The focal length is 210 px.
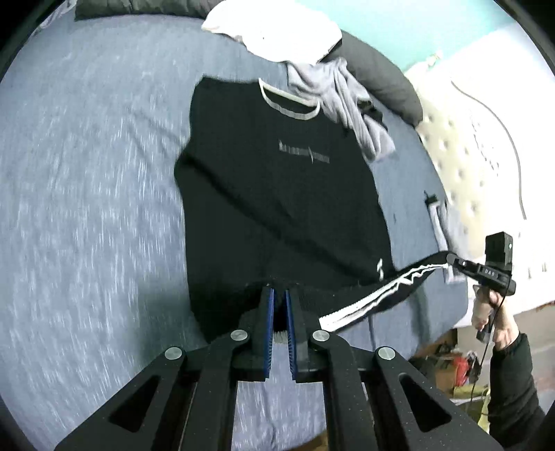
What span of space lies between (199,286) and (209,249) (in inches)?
1.77

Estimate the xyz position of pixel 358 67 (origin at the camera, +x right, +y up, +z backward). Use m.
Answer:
(0.354, 0.750, -0.684)

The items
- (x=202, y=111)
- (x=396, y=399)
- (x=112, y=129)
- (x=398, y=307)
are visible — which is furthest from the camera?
(x=398, y=307)

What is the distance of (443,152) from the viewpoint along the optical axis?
0.875 metres

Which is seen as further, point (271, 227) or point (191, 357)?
point (271, 227)

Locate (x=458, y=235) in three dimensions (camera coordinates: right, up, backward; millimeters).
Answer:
(724, 4, -635)

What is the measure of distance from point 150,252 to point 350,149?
19.03 inches

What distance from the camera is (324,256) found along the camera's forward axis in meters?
0.343

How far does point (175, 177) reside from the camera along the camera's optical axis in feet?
0.811

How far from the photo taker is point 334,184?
410mm

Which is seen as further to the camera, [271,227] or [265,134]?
[265,134]

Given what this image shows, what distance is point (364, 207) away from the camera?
44.0 centimetres

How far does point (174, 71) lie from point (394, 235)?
2.142ft

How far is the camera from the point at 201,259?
236 millimetres

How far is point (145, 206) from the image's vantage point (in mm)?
218

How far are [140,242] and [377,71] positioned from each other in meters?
1.123

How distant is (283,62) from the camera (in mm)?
515
